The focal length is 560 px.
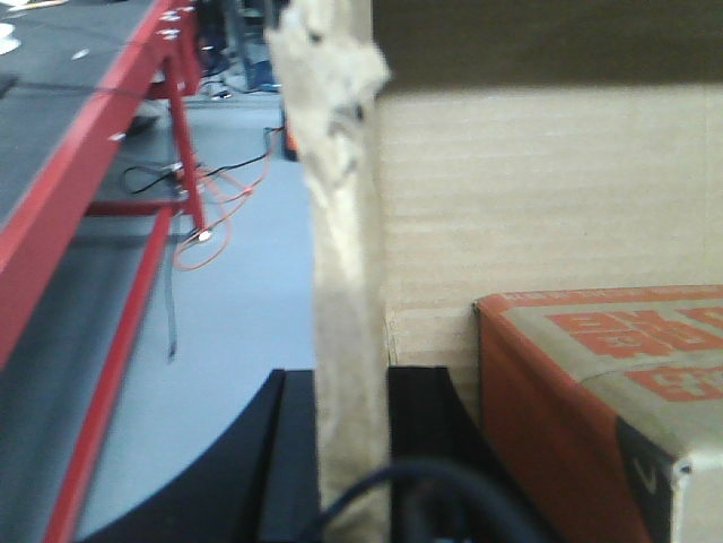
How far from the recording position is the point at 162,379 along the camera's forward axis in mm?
1169

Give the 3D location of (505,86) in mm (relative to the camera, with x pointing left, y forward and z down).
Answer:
(-71, 255, -73)

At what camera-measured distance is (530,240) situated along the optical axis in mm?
264

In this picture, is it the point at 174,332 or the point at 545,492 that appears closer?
the point at 545,492

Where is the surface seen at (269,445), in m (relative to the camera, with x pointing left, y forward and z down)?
(0.012, 0.088, 0.031)

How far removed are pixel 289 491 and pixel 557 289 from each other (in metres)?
0.214

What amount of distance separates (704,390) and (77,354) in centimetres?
125.4

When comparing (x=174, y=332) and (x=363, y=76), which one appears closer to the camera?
(x=363, y=76)

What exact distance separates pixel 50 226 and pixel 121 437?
19.00 inches

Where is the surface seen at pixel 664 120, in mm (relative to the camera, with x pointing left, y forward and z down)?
(-148, 263, -59)

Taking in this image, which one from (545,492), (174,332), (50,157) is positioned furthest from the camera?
(174,332)

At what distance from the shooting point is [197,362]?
47.19 inches

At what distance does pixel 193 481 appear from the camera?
0.077 metres

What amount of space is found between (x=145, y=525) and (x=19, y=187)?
2.843 ft

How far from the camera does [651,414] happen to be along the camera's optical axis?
16.2 centimetres

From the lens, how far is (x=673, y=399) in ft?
0.546

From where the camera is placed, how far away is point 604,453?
0.572ft

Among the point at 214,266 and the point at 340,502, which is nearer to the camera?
the point at 340,502

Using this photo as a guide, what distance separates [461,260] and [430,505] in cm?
19.1

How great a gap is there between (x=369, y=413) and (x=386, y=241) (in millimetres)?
189

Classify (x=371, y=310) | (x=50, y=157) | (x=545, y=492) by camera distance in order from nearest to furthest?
(x=371, y=310) < (x=545, y=492) < (x=50, y=157)

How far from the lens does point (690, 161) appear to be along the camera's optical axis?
26.6cm

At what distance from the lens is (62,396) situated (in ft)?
3.700
